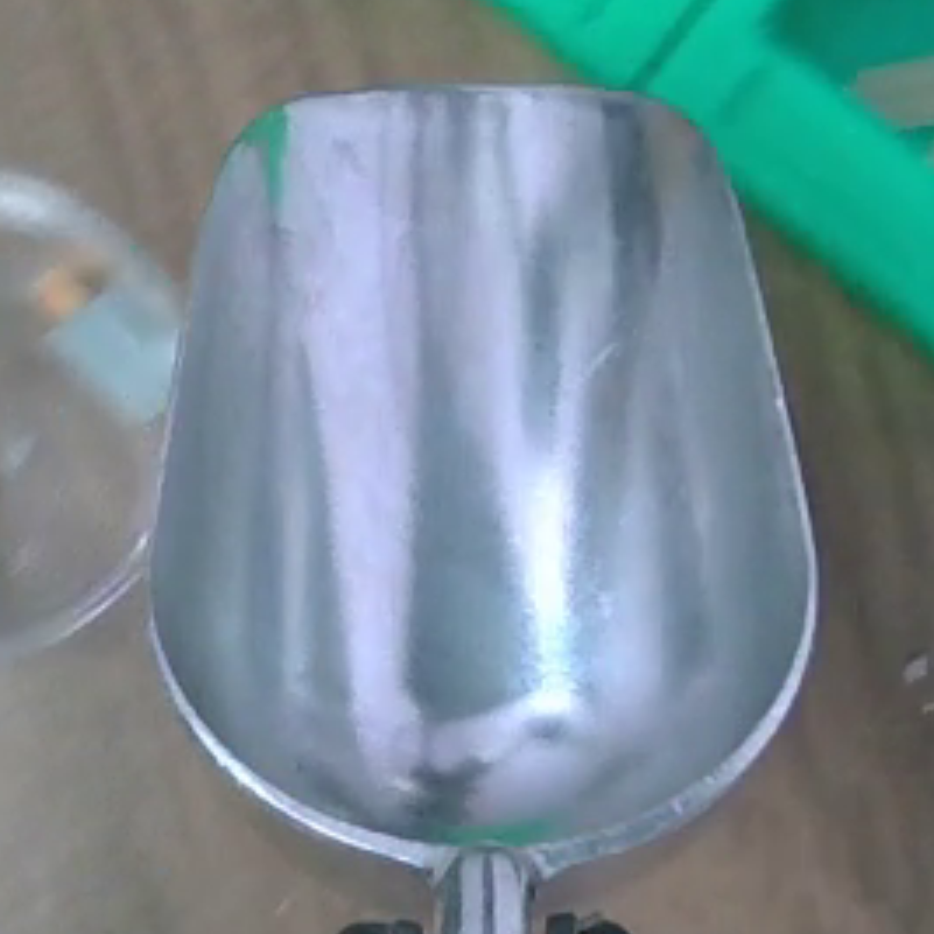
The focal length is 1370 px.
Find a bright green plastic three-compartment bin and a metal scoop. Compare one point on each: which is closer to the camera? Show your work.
Bright green plastic three-compartment bin: pixel (732, 19), depth ~ 26.3 cm
Metal scoop: pixel (484, 561), depth ~ 11.3 cm
Depths: 11.3 < 26.3
Closer to the camera: metal scoop
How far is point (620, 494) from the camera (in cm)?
11.7
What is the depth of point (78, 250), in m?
0.291
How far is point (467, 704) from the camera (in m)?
0.109
